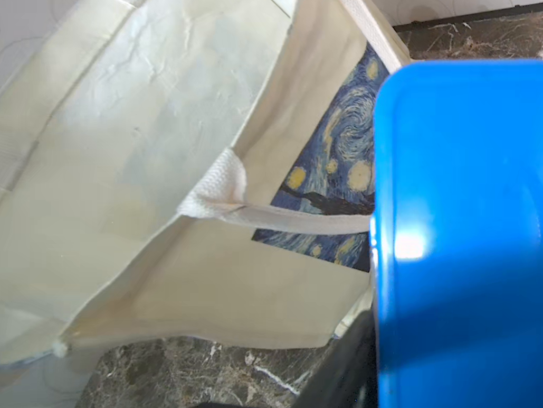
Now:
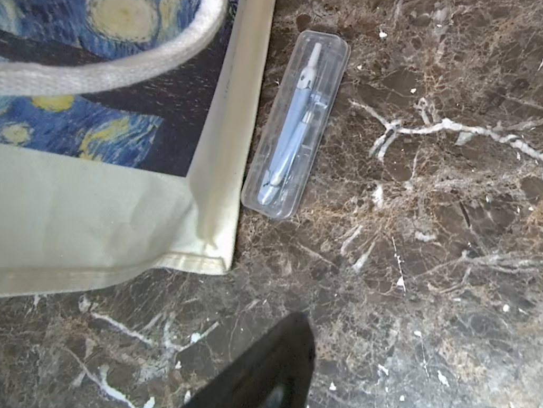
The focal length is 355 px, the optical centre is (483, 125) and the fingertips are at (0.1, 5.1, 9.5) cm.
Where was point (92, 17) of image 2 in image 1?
[349, 180]
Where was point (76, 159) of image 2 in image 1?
[331, 263]
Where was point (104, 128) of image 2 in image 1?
[345, 244]
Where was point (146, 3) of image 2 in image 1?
[367, 167]
